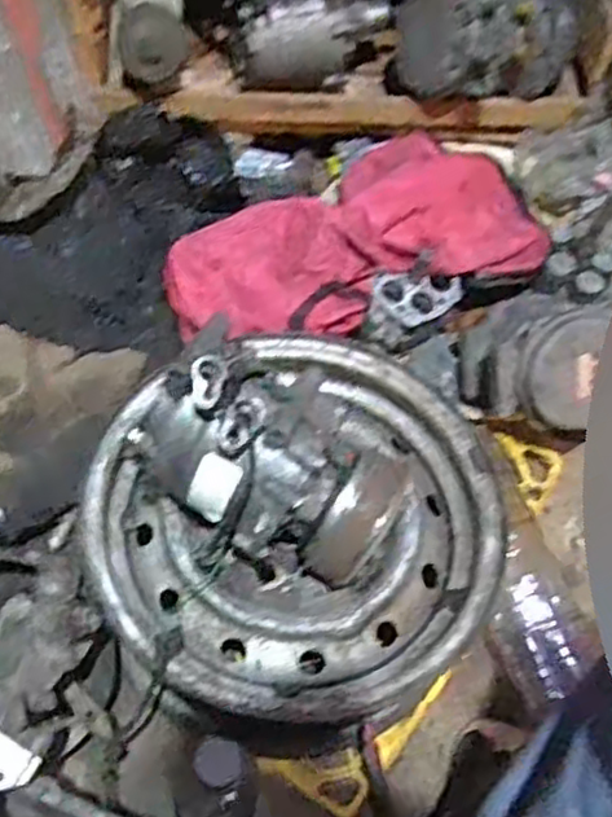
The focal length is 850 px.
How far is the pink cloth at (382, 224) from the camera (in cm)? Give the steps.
Edge pixels: (169, 305), (516, 192)
True span ≈ 38.0 cm
Span in the image = sqrt((516 - 169)^2 + (305 - 192)^2) = 365 px
Depth = focal length * true span / span in the image = 850 * 38.0 / 365 = 88.5 cm
